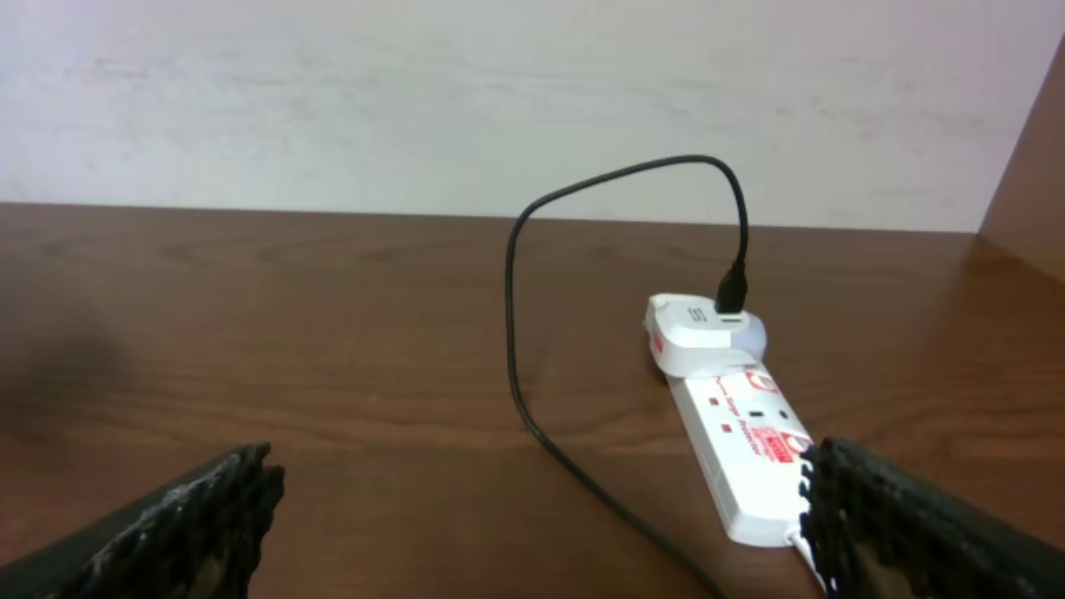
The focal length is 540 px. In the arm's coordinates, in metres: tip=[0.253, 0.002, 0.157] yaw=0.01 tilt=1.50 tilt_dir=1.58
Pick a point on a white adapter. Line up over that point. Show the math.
White adapter: pixel (749, 435)
Going straight down, the gripper lands: below the picture
Error right in the picture ≈ 0.124 m
Error up in the picture ≈ 0.156 m
Picture right, in the arm's axes = (cos(yaw), sin(yaw)) = (cos(0.01), sin(0.01)) = (1.000, 0.010)
Picture up, in the arm's axes = (-sin(yaw), cos(yaw)) = (-0.010, 1.000)
Move = error right · picture right + error up · picture up = 0.124 · (1.000, 0.010) + 0.156 · (-0.010, 1.000) = (0.122, 0.157) m
New position = tip + move = (0.253, 0.002) + (0.122, 0.157) = (0.375, 0.159) m
Distance to move = √(0.122² + 0.157²) = 0.199 m
Lined up already (within 0.02 m)? 0.199 ≥ 0.02, so no
